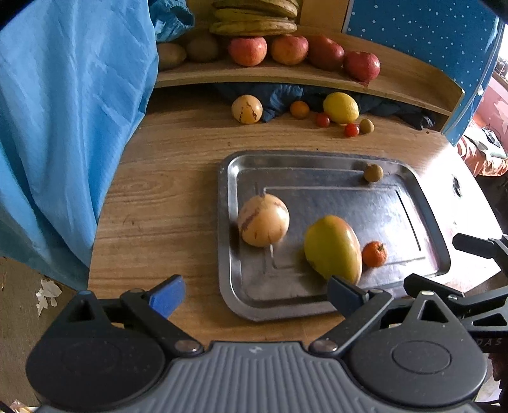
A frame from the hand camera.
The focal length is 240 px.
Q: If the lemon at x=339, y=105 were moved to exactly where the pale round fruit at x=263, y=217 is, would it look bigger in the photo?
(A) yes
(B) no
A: A
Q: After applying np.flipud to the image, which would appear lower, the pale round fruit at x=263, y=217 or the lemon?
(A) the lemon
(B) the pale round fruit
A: A
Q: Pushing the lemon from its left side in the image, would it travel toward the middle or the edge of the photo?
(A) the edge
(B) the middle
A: A
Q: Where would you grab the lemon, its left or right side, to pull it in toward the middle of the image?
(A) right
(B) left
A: B
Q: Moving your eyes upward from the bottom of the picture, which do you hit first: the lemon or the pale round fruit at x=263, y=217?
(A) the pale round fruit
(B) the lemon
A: A
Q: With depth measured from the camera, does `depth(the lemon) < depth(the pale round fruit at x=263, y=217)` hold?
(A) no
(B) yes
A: A
